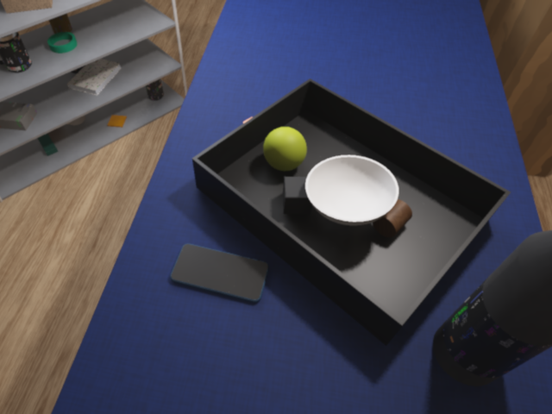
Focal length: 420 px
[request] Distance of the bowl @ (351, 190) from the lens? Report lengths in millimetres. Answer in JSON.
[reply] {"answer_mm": 714}
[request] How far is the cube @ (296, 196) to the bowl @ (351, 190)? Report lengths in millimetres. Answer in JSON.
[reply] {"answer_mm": 96}
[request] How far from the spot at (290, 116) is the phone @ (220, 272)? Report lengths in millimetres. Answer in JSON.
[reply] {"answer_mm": 366}
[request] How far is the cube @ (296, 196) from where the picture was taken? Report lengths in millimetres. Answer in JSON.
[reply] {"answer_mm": 688}
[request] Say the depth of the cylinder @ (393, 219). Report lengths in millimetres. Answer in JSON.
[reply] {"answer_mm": 676}
